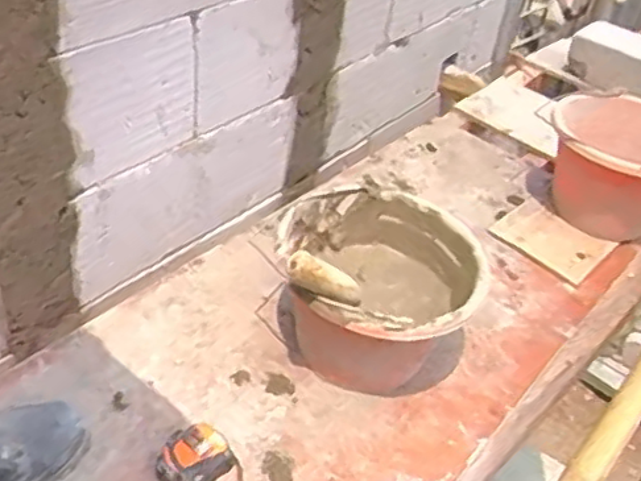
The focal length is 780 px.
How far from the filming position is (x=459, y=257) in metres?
0.974

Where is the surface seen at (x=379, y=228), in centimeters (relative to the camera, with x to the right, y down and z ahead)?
(7.7, -1.6, 102.3)

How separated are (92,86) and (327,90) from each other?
59.2 centimetres

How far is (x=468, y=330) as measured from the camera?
3.541ft

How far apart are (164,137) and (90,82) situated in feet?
0.612

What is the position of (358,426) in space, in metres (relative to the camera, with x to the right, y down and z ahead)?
(0.044, 0.217, 0.913)

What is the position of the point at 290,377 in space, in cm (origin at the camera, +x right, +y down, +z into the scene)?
(-3.6, 16.7, 95.3)

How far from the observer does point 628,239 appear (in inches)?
52.00

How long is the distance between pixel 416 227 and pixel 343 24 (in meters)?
0.584

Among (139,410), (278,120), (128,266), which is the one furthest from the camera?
(278,120)

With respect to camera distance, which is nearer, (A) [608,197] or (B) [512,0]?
(A) [608,197]

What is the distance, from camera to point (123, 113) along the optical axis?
1073 millimetres

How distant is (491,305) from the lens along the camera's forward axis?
1123 millimetres

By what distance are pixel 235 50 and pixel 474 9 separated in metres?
0.939

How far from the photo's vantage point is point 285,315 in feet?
3.319

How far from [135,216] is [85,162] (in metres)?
0.155

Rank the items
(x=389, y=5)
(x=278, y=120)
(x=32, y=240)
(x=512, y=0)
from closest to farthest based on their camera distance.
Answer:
(x=32, y=240) → (x=278, y=120) → (x=389, y=5) → (x=512, y=0)

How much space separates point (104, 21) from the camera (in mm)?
966

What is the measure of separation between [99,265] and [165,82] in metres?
0.293

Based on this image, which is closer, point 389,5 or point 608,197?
point 608,197

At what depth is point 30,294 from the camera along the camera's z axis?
1.085 meters

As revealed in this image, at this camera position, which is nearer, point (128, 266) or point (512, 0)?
point (128, 266)

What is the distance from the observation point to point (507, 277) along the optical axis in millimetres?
1189
